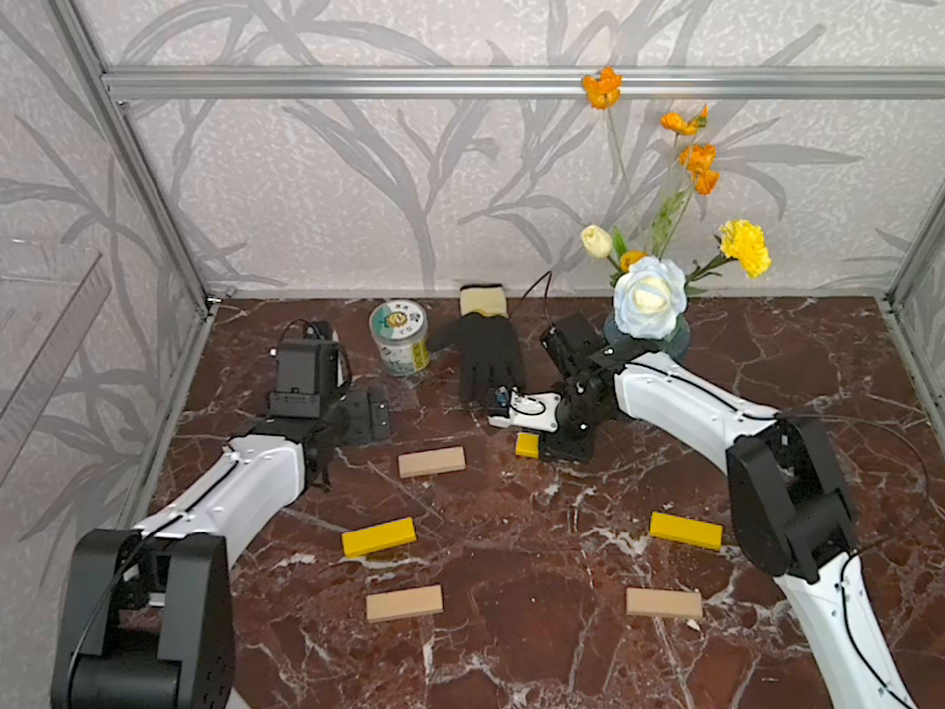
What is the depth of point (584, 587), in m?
0.92
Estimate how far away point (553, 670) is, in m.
0.86
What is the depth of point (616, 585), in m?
0.92
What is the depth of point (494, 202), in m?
1.14
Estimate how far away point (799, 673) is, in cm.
85.0
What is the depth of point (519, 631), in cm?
88.2
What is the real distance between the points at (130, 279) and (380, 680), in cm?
67.7
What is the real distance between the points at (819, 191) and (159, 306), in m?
1.04
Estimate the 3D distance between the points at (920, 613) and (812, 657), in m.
0.31
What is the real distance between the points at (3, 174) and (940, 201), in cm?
125.0
